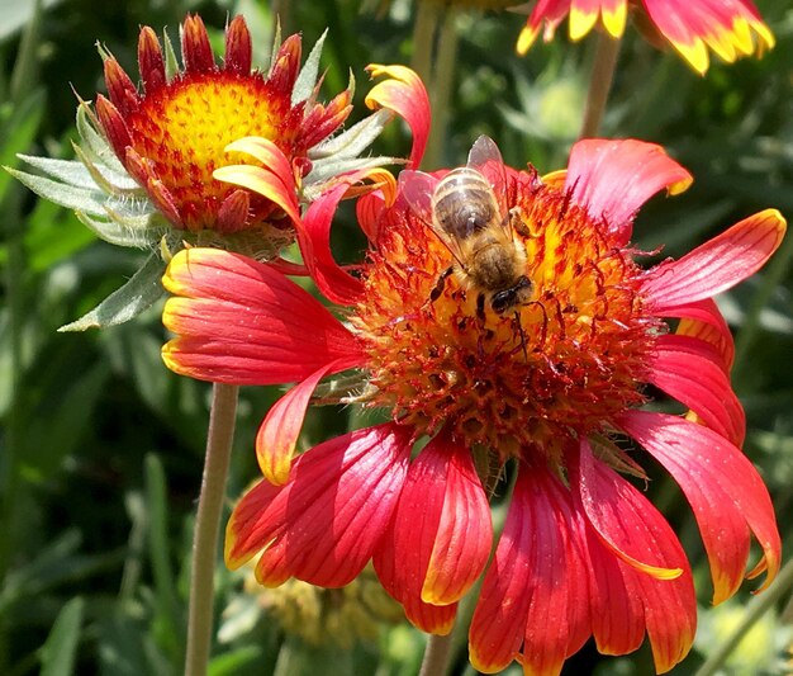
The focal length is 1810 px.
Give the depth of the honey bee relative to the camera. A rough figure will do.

around 6 in

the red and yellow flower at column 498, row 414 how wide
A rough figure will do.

around 2 in

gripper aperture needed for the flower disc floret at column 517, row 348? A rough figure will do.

around 1 in

